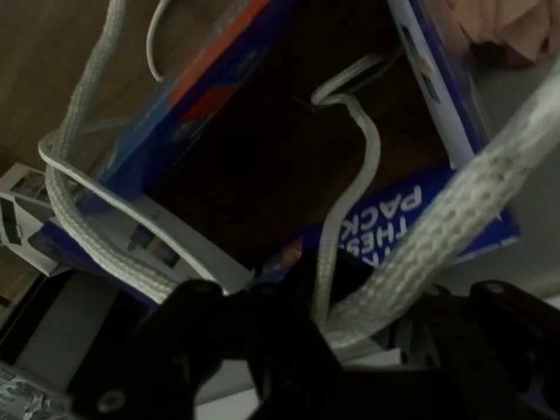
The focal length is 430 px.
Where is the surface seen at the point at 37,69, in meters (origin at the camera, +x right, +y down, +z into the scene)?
(-0.275, -0.160, 0.468)

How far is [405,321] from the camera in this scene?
0.348ft

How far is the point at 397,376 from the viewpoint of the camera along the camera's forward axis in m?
0.096

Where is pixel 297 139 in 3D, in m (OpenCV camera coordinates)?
(0.018, -0.078, 0.472)

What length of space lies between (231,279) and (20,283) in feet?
2.023

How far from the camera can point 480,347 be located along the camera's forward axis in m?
0.095

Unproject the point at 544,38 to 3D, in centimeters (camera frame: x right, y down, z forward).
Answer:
(20.3, -13.3, 34.9)

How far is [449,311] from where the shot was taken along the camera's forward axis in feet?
0.389

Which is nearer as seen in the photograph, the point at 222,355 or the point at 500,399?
the point at 500,399

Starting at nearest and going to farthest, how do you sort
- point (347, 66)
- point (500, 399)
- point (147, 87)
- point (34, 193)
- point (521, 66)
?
1. point (500, 399)
2. point (521, 66)
3. point (347, 66)
4. point (147, 87)
5. point (34, 193)

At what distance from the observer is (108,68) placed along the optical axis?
0.455 m

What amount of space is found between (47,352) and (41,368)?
0.023 metres

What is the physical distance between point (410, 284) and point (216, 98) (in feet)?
0.590

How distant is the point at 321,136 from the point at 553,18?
215 mm

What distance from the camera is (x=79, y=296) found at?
0.618 m

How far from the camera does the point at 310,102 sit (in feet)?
1.470

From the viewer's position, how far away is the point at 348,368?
90mm

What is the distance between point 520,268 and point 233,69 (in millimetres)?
206

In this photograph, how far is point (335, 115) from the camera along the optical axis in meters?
0.450

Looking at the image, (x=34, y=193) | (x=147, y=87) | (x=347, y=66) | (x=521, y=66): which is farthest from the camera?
(x=34, y=193)

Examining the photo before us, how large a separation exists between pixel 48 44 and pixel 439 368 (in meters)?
0.501

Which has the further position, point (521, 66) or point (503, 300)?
point (521, 66)

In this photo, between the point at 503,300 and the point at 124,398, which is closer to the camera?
the point at 124,398
